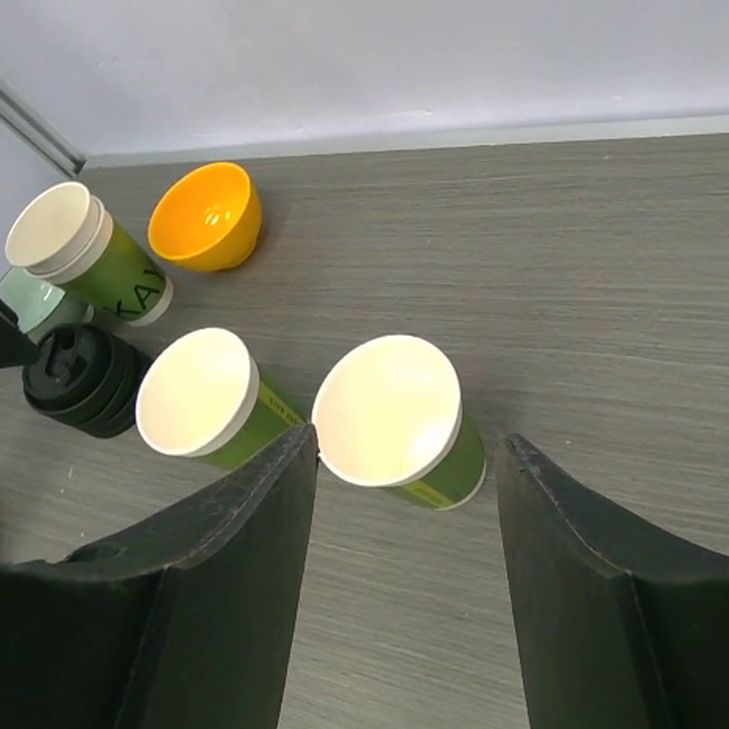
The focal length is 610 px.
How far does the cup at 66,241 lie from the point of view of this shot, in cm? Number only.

49.6

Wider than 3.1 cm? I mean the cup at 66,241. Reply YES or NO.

YES

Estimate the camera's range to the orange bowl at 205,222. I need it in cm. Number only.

60.1

